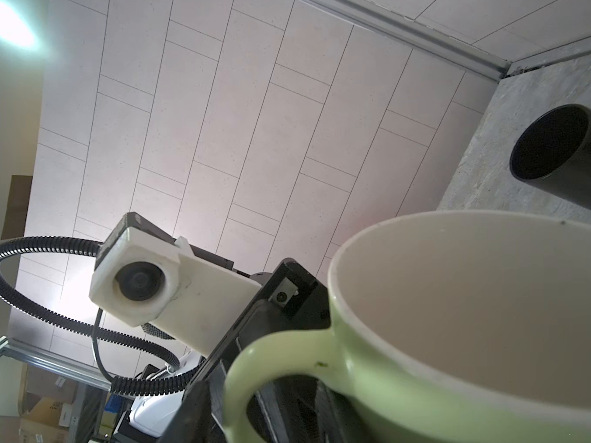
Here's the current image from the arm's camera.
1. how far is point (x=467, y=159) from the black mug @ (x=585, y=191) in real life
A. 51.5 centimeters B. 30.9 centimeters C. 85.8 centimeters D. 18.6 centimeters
B. 30.9 centimeters
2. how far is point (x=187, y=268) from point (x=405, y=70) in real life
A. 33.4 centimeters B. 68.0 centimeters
B. 68.0 centimeters
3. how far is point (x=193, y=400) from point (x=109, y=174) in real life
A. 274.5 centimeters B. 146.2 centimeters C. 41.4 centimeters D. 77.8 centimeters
D. 77.8 centimeters
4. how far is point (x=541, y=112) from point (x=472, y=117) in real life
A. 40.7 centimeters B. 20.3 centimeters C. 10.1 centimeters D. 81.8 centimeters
B. 20.3 centimeters
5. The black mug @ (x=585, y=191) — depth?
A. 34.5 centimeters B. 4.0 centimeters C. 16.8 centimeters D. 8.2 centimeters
A. 34.5 centimeters
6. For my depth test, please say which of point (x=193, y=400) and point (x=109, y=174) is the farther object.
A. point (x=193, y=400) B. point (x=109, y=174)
B. point (x=109, y=174)
